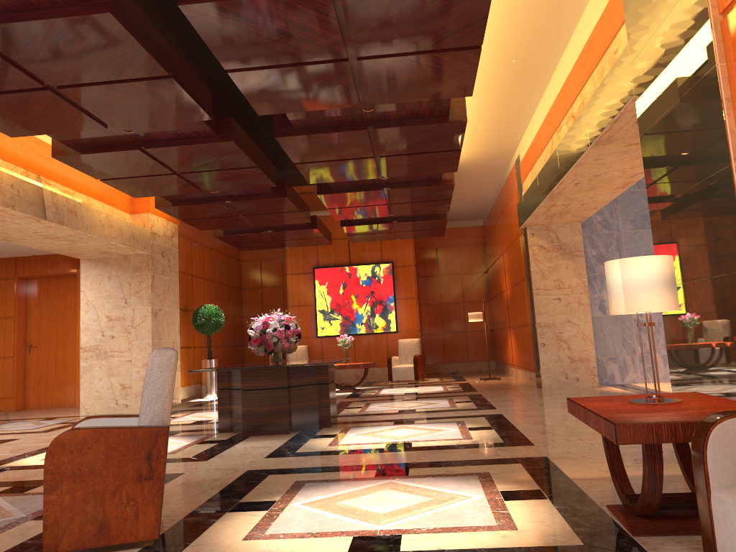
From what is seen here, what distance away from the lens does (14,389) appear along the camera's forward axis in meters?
12.6

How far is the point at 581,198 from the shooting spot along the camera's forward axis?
889 cm

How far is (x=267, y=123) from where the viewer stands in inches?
364

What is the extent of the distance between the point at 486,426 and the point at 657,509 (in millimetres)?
3576

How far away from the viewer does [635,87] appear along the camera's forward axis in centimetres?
500

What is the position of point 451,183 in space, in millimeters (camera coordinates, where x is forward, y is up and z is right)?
(9901, 1040, 1291)

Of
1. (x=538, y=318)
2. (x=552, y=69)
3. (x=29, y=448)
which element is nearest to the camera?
(x=29, y=448)

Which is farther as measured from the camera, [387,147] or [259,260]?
[259,260]

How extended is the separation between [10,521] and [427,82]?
466 centimetres

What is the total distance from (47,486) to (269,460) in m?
2.53

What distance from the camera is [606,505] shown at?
131 inches

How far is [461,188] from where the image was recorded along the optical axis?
1409 cm

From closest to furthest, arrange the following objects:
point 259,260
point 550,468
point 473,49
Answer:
point 550,468 → point 473,49 → point 259,260

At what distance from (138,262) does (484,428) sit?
7.39m

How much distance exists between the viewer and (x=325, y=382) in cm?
733

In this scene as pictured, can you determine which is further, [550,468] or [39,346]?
[39,346]

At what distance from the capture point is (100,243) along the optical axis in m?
10.1

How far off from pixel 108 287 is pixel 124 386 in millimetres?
1764

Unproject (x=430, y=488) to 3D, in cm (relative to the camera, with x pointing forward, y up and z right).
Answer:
(399, -149, 39)

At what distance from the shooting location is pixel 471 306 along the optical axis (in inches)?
692

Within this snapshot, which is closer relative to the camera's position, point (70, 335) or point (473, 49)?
point (473, 49)

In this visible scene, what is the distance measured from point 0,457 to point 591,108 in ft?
22.6

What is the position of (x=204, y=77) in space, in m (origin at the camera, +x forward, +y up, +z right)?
(7.57, 2.06, -1.94)
